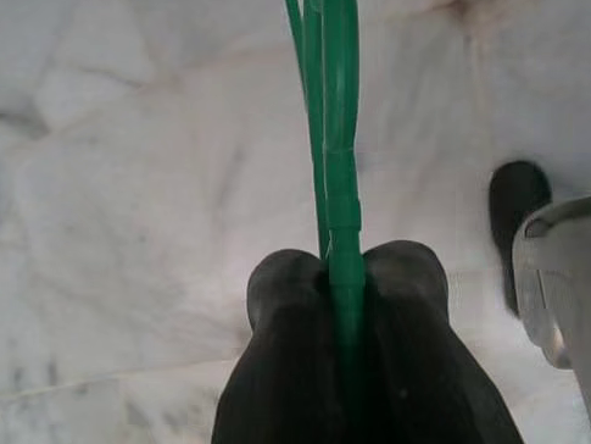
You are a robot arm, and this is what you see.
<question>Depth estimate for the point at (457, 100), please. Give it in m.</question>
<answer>0.589 m</answer>
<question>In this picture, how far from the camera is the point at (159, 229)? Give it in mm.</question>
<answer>697 mm</answer>
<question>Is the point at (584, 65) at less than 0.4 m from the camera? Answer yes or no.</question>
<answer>No</answer>
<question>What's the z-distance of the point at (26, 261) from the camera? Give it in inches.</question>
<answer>30.7 in</answer>
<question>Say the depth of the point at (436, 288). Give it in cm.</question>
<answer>8.0 cm</answer>
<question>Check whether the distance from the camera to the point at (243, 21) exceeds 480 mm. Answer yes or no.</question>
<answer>Yes</answer>
